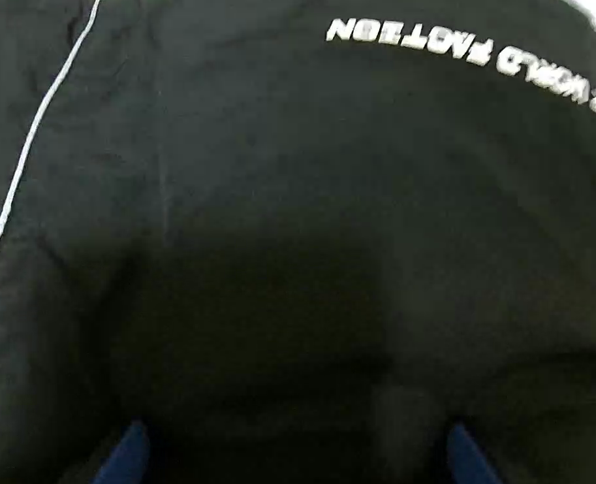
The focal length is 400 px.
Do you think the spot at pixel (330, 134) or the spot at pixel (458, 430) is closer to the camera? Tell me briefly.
That's the spot at pixel (458, 430).
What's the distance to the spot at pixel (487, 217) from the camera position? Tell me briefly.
Close to 113 millimeters.
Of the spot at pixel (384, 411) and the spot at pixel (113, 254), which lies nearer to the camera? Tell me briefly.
Closer: the spot at pixel (384, 411)
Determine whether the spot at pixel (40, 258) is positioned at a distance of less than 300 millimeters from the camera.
Yes
